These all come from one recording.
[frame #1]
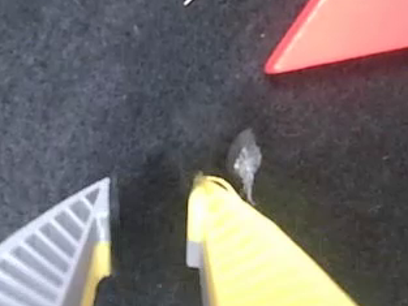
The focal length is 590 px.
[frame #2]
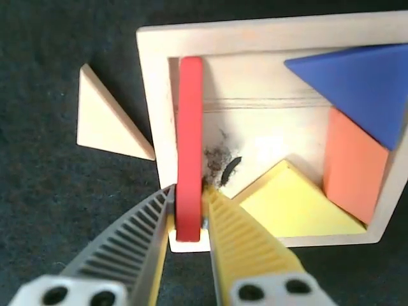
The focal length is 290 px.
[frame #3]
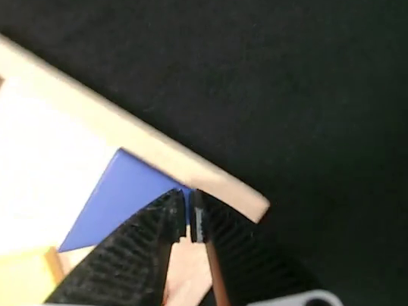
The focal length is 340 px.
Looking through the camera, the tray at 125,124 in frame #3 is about 5 inches away.
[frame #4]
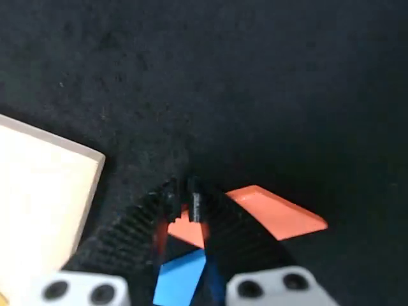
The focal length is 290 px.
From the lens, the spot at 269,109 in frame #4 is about 5 inches away.
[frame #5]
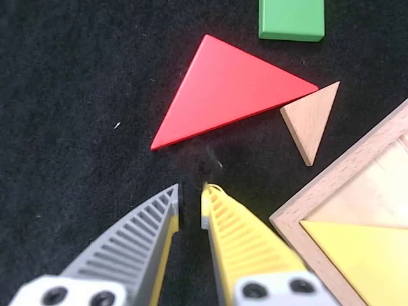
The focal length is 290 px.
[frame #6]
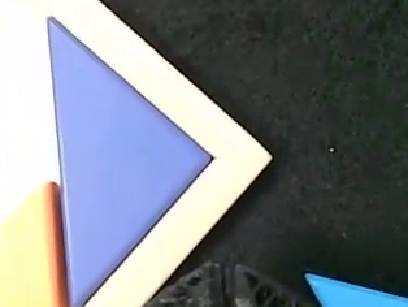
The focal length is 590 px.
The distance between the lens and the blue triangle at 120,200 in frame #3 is 5 inches.
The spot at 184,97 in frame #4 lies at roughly 5 inches from the camera.
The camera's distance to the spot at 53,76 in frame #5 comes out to 6 inches.
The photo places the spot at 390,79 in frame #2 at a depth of 4 inches.
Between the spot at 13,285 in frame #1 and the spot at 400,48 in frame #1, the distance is 4 inches.
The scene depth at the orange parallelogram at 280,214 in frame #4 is 5 inches.
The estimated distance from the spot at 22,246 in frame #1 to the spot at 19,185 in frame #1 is 1 inch.
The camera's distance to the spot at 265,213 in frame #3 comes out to 6 inches.
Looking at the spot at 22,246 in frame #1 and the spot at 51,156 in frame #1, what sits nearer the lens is the spot at 22,246 in frame #1.
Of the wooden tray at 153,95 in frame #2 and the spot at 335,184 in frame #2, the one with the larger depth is the spot at 335,184 in frame #2.
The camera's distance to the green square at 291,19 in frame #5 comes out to 6 inches.
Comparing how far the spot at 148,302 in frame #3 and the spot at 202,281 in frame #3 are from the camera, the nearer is the spot at 148,302 in frame #3.
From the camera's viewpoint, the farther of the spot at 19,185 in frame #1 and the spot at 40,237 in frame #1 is the spot at 19,185 in frame #1.
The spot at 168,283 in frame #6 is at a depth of 6 inches.
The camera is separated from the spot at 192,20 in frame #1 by 5 inches.
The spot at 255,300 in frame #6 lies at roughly 5 inches from the camera.
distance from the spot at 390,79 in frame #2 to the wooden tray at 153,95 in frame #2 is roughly 4 inches
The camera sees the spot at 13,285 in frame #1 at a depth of 4 inches.
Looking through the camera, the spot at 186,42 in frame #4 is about 4 inches away.
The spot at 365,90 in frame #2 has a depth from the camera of 4 inches.
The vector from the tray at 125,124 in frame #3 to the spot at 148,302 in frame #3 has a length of 3 inches.
